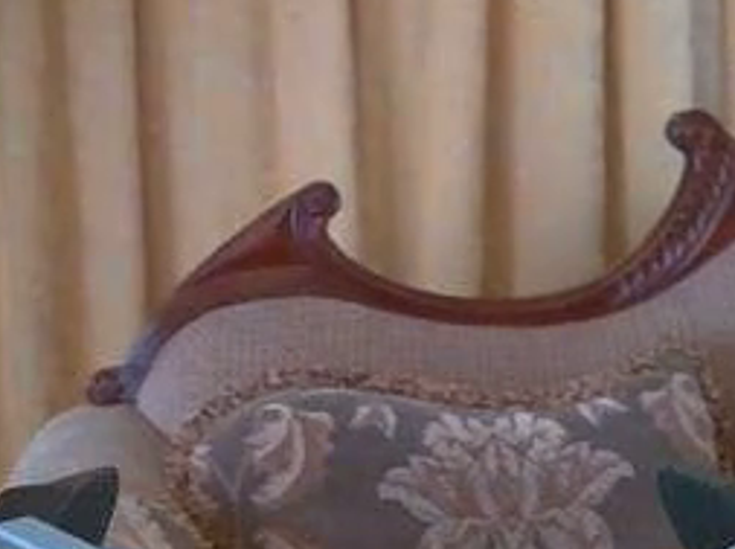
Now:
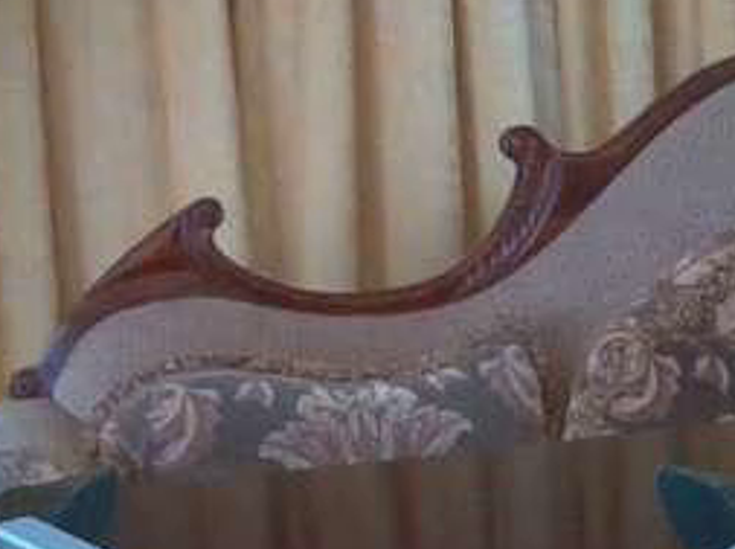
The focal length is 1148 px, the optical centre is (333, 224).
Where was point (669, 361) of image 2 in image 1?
out of view
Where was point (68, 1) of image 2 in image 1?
out of view
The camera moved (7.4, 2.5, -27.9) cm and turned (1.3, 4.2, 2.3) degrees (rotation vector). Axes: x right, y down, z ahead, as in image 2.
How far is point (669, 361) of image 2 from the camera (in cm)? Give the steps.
Same point in image 1: out of view, so can't triangulate
Depth: about 173.3 cm
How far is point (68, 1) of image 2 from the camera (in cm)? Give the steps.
Same point in image 1: out of view, so can't triangulate
Depth: about 239.4 cm
